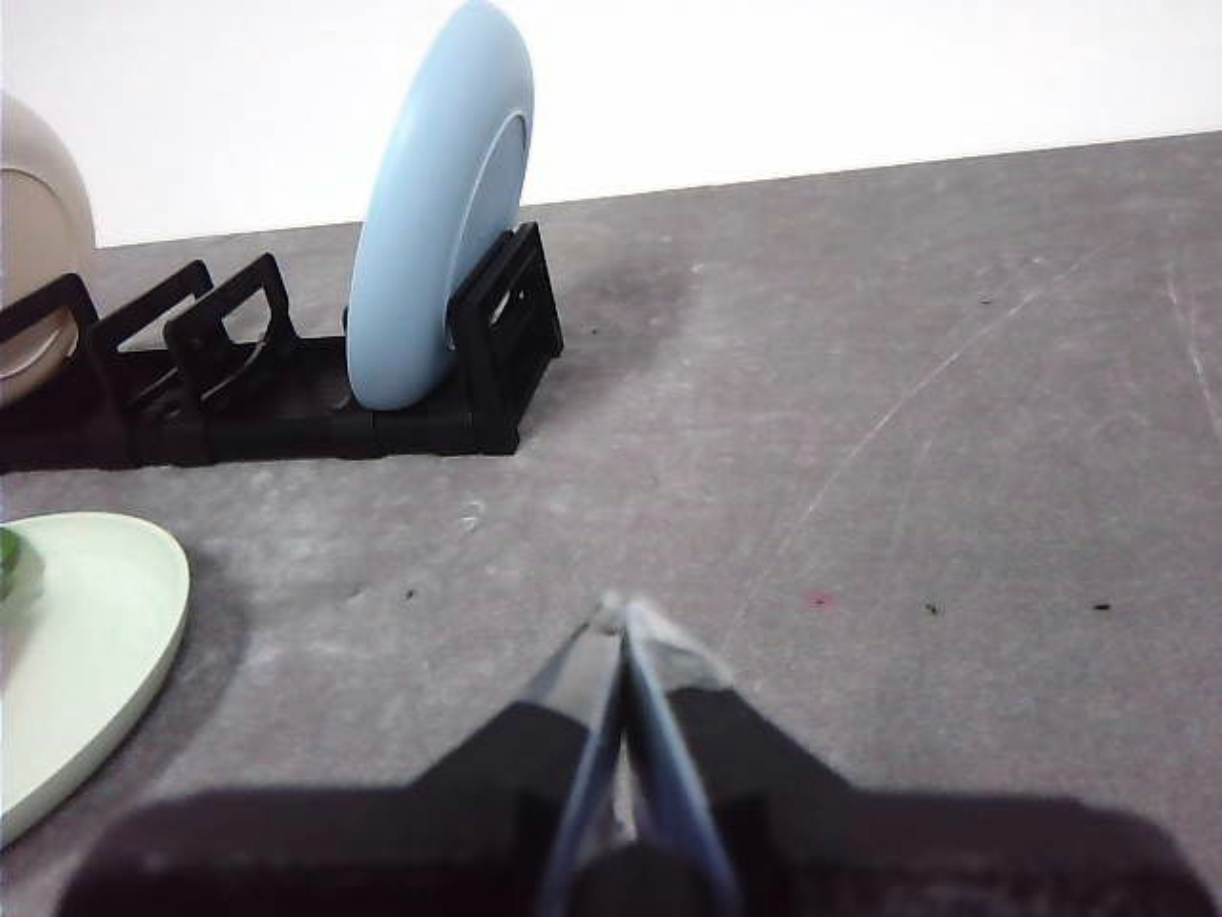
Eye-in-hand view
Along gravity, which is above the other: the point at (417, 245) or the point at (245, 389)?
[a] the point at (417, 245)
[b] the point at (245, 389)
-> [a] the point at (417, 245)
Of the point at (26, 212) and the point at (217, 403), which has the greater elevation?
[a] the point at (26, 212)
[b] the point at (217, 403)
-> [a] the point at (26, 212)
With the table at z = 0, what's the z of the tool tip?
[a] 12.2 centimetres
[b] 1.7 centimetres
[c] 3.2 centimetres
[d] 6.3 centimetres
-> [a] 12.2 centimetres
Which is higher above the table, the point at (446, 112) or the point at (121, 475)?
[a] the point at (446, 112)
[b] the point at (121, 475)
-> [a] the point at (446, 112)
